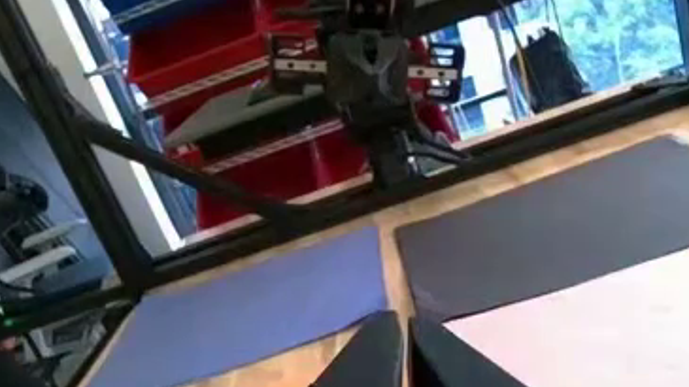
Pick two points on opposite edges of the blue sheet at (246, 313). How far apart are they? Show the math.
Real size ≈ 29.3 cm
Edges: (106, 361), (382, 268)
Apparent size = √((382 − 106)² + (361 − 268)²) = 291 px
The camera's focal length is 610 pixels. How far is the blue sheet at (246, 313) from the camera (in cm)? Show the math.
Distance from the camera = focal length × real size / apparent size = 610 × 29.3 / 291 = 61.4 cm
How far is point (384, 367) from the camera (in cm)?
8.1
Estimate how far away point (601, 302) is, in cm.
41.8
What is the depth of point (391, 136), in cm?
73.6
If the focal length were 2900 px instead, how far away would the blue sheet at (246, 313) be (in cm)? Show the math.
Distance from the camera = focal length × real size / apparent size = 2900 × 29.3 / 291 = 292.0 cm
